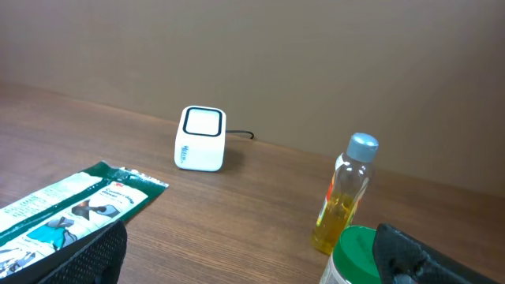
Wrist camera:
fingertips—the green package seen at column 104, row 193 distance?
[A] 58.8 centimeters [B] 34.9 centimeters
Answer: [B] 34.9 centimeters
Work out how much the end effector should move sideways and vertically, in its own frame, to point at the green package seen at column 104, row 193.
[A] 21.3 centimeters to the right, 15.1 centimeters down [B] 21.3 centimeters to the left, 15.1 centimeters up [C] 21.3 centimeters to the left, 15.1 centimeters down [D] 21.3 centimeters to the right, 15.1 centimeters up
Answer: [C] 21.3 centimeters to the left, 15.1 centimeters down
